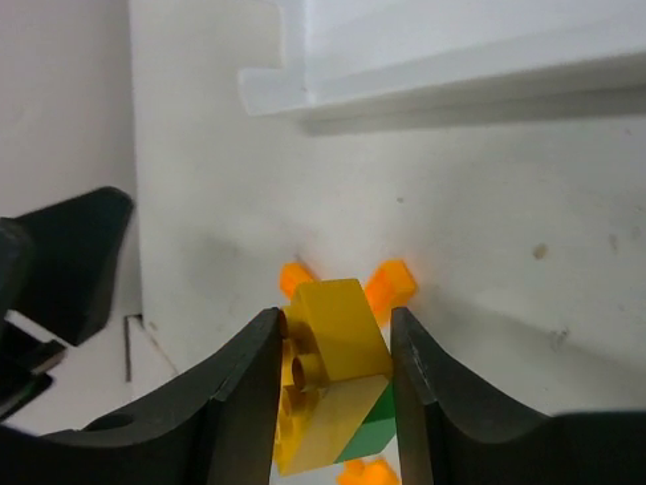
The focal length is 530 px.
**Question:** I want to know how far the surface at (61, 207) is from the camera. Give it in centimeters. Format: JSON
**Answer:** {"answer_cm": 20.9}

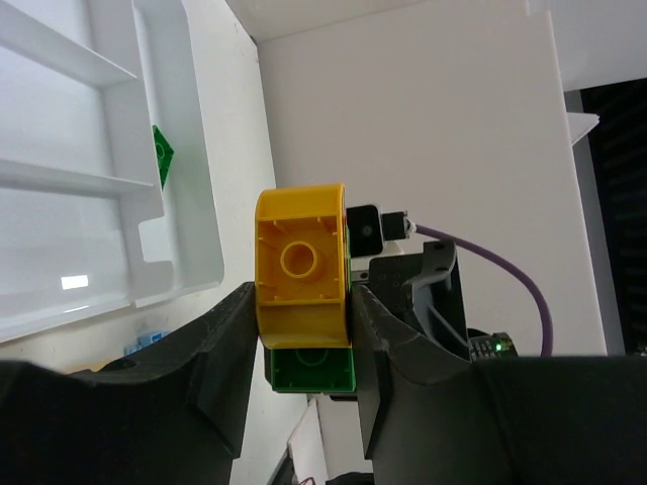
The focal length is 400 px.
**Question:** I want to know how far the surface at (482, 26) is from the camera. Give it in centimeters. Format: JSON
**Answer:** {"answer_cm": 72.6}

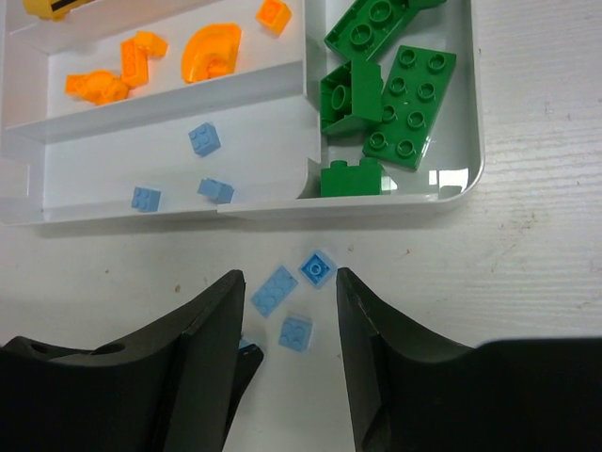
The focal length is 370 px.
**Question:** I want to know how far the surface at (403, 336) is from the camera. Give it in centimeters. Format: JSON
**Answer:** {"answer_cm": 8.0}

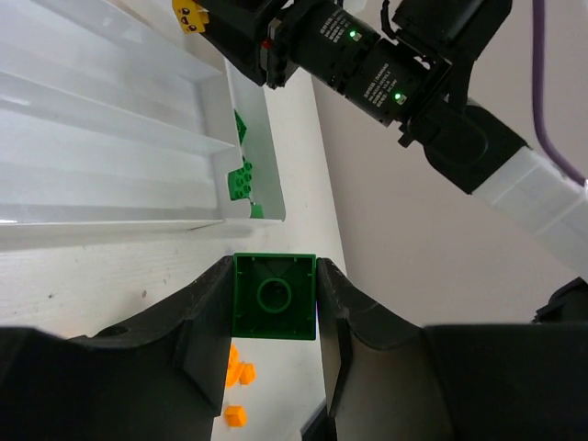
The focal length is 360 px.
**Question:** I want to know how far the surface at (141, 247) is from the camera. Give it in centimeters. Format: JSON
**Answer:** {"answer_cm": 28.0}

